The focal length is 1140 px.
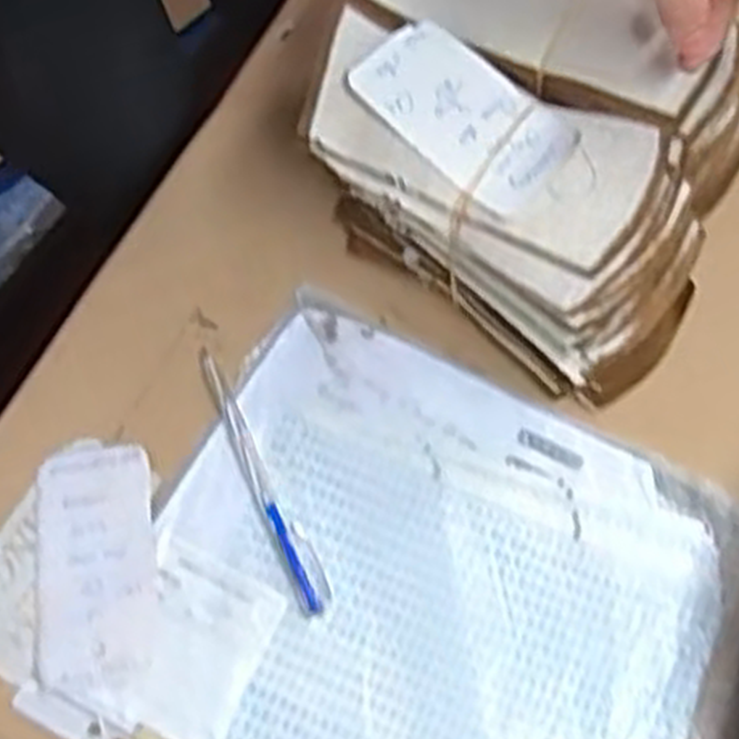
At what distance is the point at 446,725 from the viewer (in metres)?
0.49

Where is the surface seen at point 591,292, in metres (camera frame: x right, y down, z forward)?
(0.090, -0.031, 0.460)

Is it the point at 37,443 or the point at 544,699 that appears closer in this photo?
the point at 544,699

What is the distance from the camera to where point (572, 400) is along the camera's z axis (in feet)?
1.76

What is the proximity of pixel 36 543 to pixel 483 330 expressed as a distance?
22.5cm

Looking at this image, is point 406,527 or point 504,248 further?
point 406,527

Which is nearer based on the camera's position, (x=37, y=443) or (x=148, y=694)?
(x=148, y=694)

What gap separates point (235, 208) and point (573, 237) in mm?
198

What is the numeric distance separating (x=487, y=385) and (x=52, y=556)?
0.686ft

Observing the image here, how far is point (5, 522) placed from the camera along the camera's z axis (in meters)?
0.53

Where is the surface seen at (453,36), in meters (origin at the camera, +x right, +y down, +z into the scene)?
(0.037, -0.148, 0.494)

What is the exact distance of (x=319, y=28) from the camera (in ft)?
2.02

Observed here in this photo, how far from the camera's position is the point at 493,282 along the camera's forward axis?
1.584ft

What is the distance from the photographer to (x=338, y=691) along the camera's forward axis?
19.45 inches

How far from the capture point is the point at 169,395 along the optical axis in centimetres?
55.3

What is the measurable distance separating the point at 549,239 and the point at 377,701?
8.10 inches

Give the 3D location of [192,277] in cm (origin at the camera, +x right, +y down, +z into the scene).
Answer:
(-8.8, -4.6, 56.9)

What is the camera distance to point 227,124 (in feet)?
1.97

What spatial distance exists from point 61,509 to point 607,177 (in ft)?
0.93

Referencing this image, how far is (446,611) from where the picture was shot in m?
0.51

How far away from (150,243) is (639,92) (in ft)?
0.83
